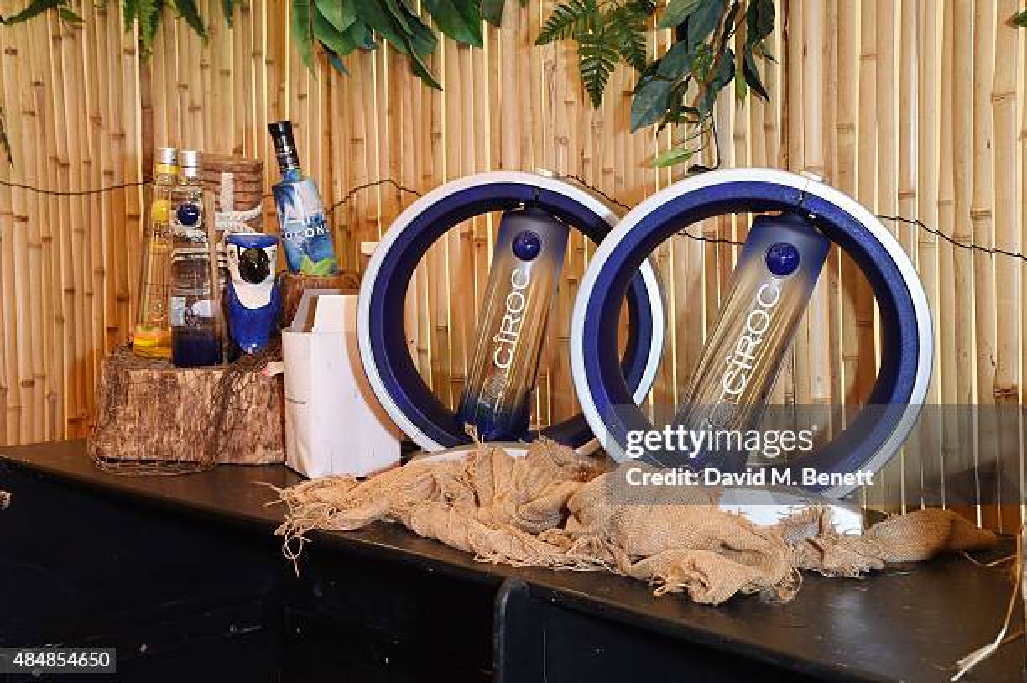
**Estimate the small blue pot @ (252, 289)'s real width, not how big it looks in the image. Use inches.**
3.0

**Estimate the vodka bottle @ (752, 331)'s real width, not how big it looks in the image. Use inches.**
3.7

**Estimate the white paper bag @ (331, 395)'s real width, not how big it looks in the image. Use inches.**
5.1

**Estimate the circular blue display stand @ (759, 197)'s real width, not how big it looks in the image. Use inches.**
17.7

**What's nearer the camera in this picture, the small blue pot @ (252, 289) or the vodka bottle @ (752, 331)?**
vodka bottle

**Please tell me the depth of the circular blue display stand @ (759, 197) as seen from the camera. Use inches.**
92.5

